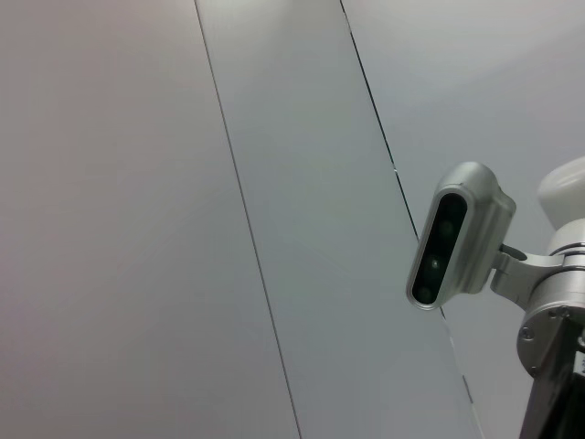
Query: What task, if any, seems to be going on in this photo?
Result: No clear task
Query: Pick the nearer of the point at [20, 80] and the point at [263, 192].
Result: The point at [20, 80].
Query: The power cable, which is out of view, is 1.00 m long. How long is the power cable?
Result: 1.00 m
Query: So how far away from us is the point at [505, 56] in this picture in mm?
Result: 717 millimetres.
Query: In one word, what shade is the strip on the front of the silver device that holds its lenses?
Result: Black
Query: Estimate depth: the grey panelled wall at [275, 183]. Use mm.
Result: 696 millimetres.
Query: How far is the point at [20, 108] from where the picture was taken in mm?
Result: 505 millimetres.
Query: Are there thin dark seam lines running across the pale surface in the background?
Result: Yes
